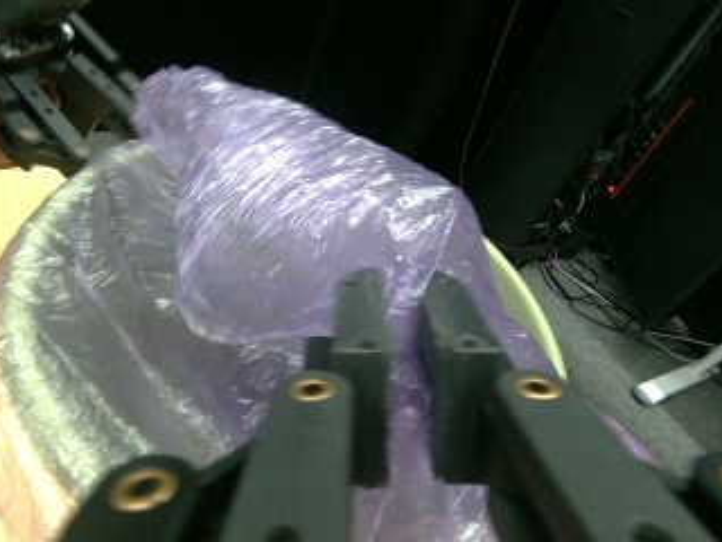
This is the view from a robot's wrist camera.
### What's the range from the camera to the point at x=82, y=95 in feet?
0.9

### The point at x=68, y=199 is less than 1.1 feet from camera, true?
yes

### checking depth order, the point at x=461, y=380 or the point at x=310, y=86 nearer the camera?
point at x=461, y=380

### How far off is the point at x=283, y=50 from whoever took this picture in feet?
4.5

### i need the depth for the point at x=617, y=217
Report lengths in feet.
6.4

### So how far away from us is the point at x=495, y=170 in this picture in feet?
5.4

